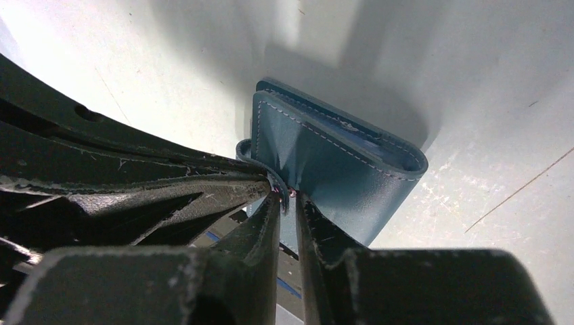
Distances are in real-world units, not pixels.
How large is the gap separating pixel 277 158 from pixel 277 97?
3.0 centimetres

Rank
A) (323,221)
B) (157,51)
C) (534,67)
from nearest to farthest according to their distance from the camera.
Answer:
(534,67)
(323,221)
(157,51)

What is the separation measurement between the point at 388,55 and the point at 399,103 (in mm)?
18

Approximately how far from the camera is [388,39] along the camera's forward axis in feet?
0.303

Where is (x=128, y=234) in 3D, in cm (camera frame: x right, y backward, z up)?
(-6.5, -11.6, -2.8)

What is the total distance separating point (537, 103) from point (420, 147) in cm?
3.7

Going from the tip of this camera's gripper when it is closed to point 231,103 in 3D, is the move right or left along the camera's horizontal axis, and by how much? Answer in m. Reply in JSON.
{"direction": "left", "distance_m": 0.030}

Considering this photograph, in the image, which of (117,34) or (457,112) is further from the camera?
(117,34)

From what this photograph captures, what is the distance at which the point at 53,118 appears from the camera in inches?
3.61

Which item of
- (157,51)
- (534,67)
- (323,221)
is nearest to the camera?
(534,67)

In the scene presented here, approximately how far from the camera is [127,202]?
0.110 metres

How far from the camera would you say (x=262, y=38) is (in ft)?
0.387

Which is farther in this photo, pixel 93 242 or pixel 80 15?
pixel 80 15

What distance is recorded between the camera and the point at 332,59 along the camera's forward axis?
10.7cm

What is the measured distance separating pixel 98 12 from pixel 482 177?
0.702 feet

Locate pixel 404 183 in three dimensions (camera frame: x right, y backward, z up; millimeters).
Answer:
(42, -105, -7)

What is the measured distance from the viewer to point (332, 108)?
11.9 cm

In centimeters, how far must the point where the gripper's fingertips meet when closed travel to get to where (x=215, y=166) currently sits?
4.2

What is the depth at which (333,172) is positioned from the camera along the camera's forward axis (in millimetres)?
120

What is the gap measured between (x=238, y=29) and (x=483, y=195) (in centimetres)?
11.7

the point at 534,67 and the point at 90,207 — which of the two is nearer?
the point at 534,67

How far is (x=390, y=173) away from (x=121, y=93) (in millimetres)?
206

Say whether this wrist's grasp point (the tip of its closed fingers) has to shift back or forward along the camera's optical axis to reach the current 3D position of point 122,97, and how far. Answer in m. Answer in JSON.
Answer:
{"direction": "forward", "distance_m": 0.071}

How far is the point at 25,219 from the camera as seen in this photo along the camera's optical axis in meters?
0.088

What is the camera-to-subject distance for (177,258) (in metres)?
0.034

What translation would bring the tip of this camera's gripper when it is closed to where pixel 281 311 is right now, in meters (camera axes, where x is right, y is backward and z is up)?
(-0.008, -0.175, -0.148)

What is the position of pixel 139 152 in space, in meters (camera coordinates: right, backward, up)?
(-0.056, -0.109, 0.004)
